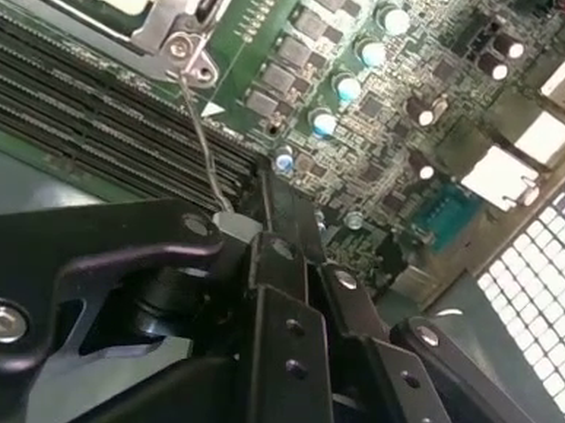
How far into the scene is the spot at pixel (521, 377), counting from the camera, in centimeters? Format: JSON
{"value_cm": 18.1}
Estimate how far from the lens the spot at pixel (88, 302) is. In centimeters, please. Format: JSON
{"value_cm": 9.1}
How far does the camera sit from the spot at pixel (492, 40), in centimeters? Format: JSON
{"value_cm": 20.9}
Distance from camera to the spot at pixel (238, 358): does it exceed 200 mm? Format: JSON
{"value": false}
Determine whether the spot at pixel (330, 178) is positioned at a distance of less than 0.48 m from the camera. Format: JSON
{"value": true}
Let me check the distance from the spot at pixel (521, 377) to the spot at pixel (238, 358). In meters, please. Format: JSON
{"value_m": 0.126}
